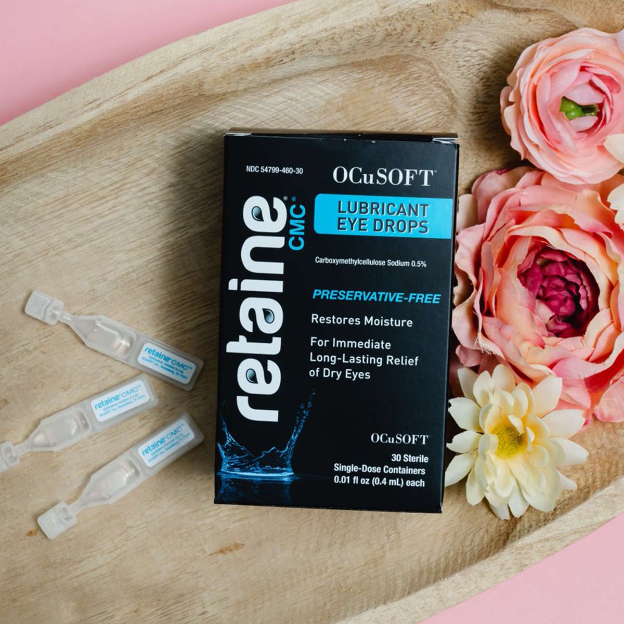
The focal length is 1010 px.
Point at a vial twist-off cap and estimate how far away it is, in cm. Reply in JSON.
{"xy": [56, 520], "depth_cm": 31.3}
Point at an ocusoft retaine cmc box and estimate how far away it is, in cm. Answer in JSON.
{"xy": [334, 319], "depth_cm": 28.6}
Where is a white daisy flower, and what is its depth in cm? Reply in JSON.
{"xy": [512, 442], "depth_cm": 29.6}
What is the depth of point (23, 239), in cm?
31.1
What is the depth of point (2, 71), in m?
0.339
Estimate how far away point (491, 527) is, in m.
0.312
